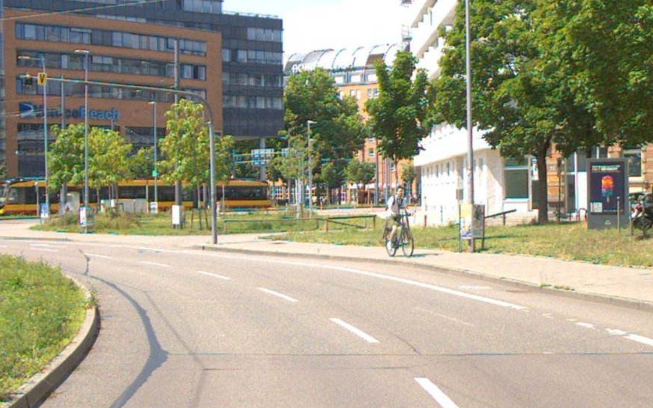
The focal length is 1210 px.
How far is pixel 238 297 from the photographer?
21.4 m

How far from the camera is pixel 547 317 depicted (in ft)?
58.5

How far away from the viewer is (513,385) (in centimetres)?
1096

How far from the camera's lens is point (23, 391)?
9555mm

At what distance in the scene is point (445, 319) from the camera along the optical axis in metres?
17.4

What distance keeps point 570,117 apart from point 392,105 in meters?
6.50

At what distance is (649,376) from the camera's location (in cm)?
1143

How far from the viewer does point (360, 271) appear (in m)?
29.5

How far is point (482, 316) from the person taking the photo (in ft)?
58.9

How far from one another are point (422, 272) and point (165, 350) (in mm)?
15872

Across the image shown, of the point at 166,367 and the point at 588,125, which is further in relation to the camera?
the point at 588,125

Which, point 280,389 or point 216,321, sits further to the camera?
point 216,321

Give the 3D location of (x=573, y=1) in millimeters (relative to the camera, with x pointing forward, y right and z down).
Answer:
(29982, 6145, -4786)

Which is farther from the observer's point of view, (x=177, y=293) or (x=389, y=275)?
(x=389, y=275)

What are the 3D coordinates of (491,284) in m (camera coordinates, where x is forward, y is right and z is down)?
(24.93, 3.40, 1.59)

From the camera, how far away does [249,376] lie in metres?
11.3

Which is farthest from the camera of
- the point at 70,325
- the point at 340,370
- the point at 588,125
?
the point at 588,125

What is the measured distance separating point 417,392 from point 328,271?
19.3 m

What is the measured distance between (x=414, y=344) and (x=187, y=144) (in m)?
43.2

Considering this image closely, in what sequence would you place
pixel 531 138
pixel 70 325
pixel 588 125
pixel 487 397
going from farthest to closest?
pixel 531 138 > pixel 588 125 > pixel 70 325 > pixel 487 397

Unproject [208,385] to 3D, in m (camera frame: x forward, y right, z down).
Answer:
(10.81, -1.05, 1.55)

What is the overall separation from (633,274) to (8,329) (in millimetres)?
14087

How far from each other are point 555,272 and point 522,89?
18376mm
